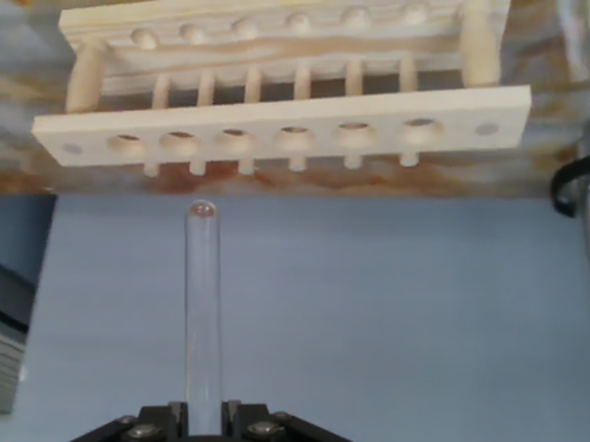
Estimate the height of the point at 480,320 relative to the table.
Its height is 0.059 m.
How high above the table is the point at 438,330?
It's 0.071 m up.
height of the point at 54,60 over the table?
Its height is 0.000 m.
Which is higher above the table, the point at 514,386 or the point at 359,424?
The point at 359,424 is higher.
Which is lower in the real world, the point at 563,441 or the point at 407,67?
The point at 407,67 is lower.
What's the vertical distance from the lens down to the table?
The camera is at 0.252 m.
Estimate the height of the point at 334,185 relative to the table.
Its height is 0.000 m.
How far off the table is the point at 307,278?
Its height is 0.020 m.
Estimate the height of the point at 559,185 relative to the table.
It's 0.031 m up.
